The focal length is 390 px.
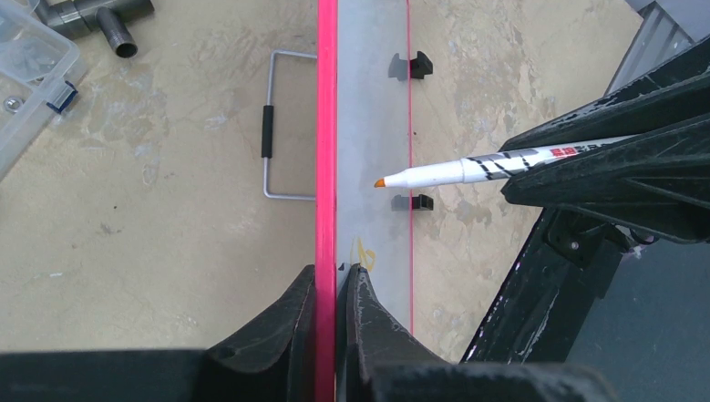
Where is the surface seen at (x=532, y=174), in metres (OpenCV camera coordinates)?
(0.064, -0.009, 0.140)

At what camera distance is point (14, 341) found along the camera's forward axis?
31.8 cm

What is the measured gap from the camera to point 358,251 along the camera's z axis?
0.14 meters

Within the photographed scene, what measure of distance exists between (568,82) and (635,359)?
14.27 inches

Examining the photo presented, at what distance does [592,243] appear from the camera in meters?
0.47

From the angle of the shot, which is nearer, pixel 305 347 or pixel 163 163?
pixel 305 347

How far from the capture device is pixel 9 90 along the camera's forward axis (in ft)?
1.10

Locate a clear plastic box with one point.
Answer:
(0,62)

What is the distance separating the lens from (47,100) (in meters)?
0.32

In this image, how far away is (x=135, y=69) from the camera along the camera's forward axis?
0.37m

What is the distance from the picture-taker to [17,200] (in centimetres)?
33.0

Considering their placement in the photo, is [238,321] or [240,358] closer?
[240,358]

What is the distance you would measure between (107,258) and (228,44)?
0.23 metres

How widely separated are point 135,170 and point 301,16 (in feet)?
0.75

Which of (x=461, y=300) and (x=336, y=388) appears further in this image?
(x=461, y=300)

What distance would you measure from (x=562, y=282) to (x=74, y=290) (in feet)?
1.67

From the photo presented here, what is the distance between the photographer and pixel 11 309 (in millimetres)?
320

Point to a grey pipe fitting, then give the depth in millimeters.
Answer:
(91,10), 343 millimeters

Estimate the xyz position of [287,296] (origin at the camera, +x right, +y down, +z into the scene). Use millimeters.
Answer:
(-19, 27, 108)
